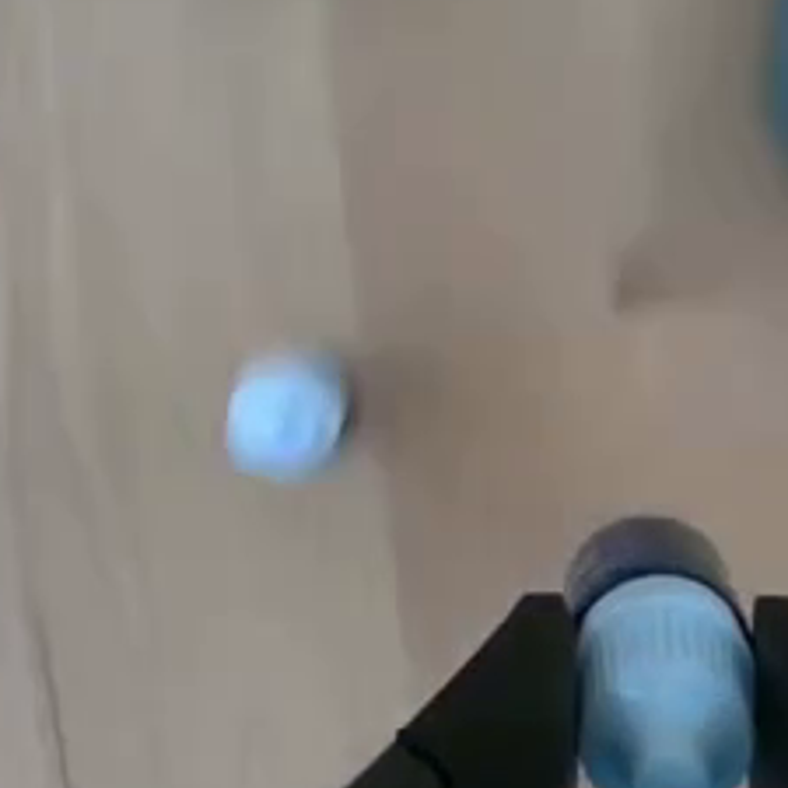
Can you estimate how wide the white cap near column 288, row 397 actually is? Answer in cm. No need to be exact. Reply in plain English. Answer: The real width of the white cap near column 288, row 397 is roughly 2 centimetres.
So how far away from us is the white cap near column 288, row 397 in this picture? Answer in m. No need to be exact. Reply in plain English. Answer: From the viewpoint of this photo, the white cap near column 288, row 397 is 0.17 metres away.
